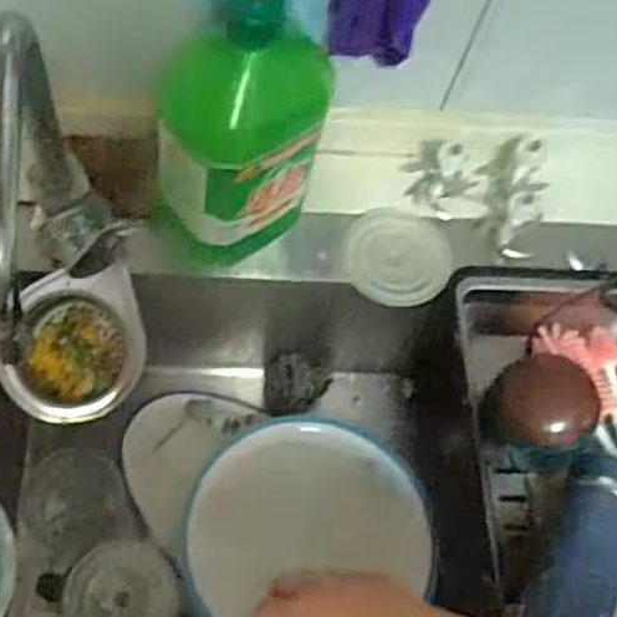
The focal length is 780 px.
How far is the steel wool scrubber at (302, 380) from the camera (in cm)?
87.0
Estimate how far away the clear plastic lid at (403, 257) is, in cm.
74.1
